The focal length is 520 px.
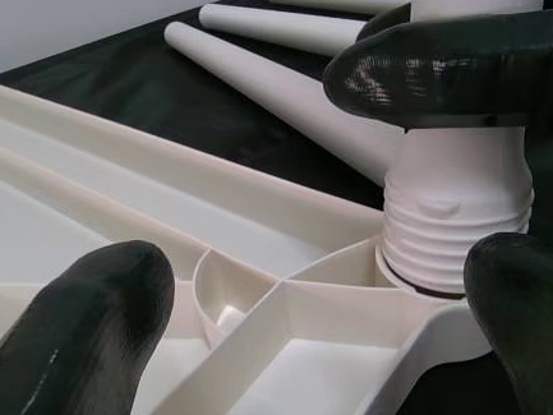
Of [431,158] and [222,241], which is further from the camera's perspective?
[222,241]

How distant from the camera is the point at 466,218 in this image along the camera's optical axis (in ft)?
0.52

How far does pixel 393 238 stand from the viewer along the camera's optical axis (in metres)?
0.18

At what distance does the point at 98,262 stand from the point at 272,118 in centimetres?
27.4

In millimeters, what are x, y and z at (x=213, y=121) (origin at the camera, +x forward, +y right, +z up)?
(357, -43, 58)

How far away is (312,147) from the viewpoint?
31.1 centimetres

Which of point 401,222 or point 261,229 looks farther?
point 261,229

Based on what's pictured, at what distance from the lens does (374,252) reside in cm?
19.1

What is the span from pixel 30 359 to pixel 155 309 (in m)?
0.03

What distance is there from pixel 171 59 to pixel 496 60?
1.248 feet

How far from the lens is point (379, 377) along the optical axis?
0.15m

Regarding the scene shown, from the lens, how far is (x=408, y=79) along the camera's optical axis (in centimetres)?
13.7

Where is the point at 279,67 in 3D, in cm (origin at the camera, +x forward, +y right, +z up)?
(35.4, 0.2, 9.5)

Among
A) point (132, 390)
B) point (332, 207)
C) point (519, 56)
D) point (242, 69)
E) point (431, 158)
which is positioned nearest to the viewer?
point (132, 390)

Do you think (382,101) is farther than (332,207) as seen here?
No

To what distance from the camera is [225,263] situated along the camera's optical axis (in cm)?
20.3

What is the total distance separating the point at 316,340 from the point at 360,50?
93 mm

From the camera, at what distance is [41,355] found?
6.1 centimetres

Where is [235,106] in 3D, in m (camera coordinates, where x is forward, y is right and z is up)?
(0.373, -0.029, 0.072)

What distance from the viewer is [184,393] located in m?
0.15

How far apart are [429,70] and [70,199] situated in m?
0.20

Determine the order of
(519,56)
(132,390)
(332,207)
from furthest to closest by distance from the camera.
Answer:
(332,207) → (519,56) → (132,390)

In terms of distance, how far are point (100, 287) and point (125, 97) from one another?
1.189 ft
